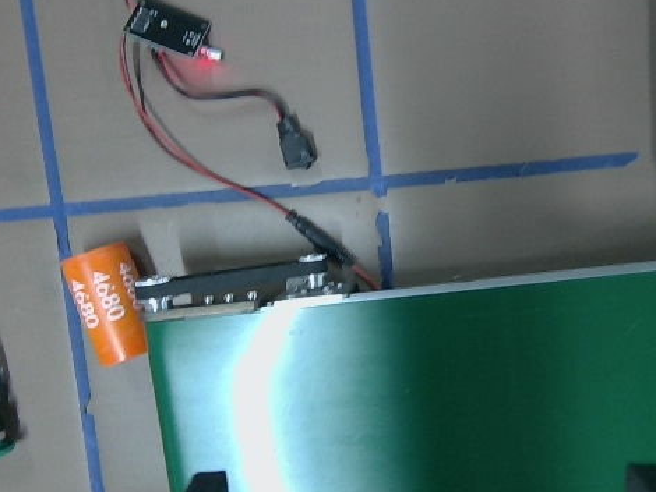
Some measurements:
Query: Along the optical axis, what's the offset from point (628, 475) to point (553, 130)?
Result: Roughly 313 millimetres farther from the camera.
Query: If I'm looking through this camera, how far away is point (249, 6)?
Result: The camera is 468 millimetres from point (249, 6).
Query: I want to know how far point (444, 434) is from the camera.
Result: I'd estimate 405 millimetres.
